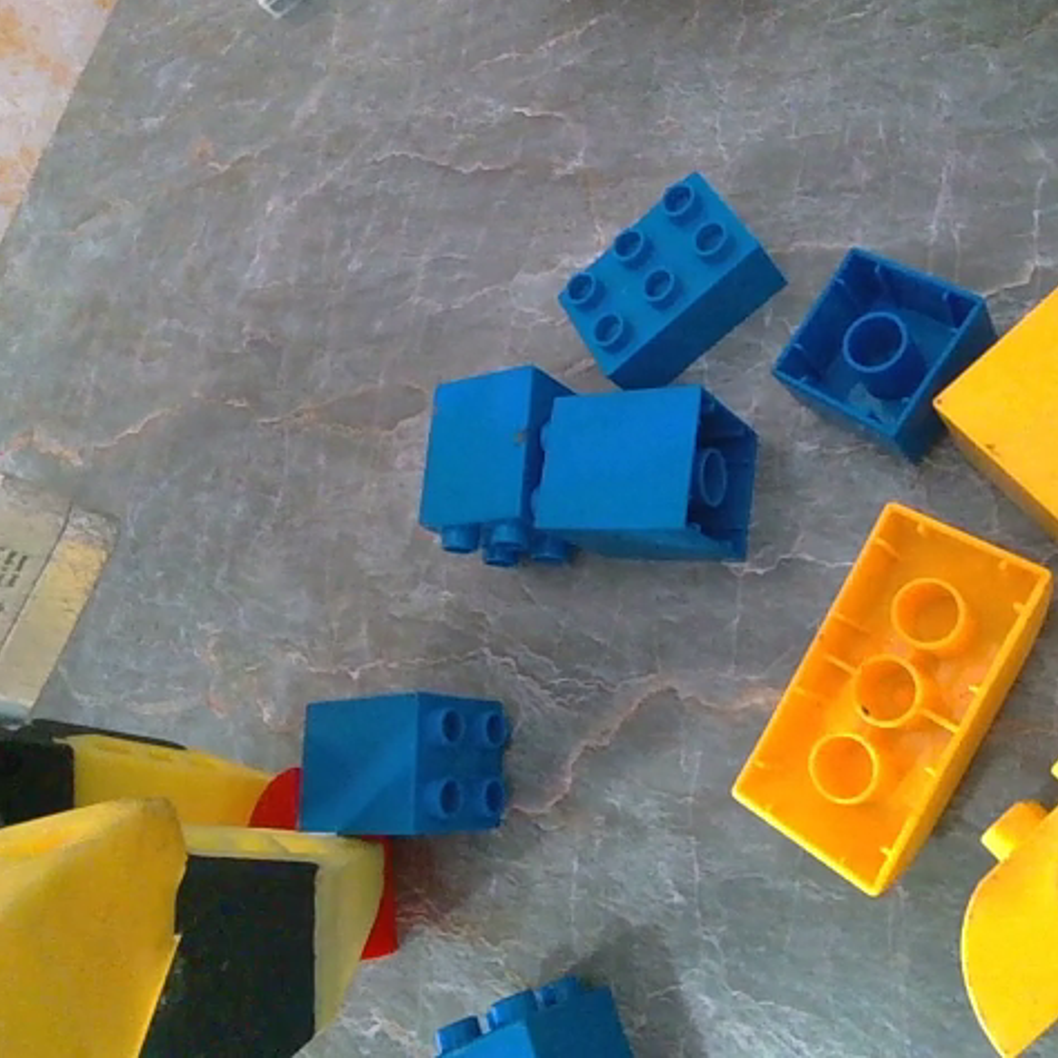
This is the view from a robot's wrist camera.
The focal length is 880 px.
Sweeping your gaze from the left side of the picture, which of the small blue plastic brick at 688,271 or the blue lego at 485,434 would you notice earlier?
the blue lego
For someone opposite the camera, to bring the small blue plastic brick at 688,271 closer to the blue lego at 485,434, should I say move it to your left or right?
right
